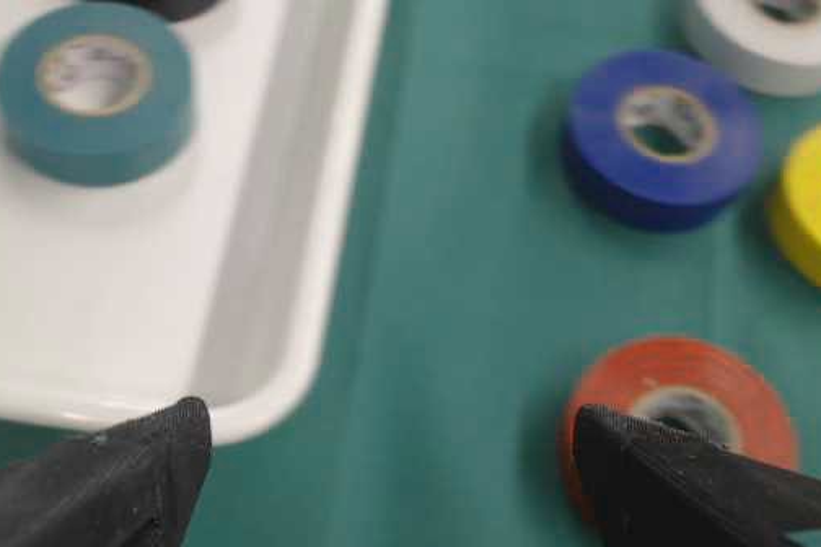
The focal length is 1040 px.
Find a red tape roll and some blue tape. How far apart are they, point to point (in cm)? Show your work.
Red tape roll: pixel (676, 381), depth ≈ 34.2 cm
Blue tape: pixel (644, 191), depth ≈ 37.5 cm
Gap in the image plane ≈ 6.9 cm
Depth gap = 37.5 - 34.2 = 3.3 cm
Total distance = √(gap in the image plane² + depth gap²) = √(6.9² + 3.3²) = 7.6 cm
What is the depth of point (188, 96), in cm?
37.1
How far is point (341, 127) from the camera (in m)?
0.347
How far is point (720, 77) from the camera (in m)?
0.403
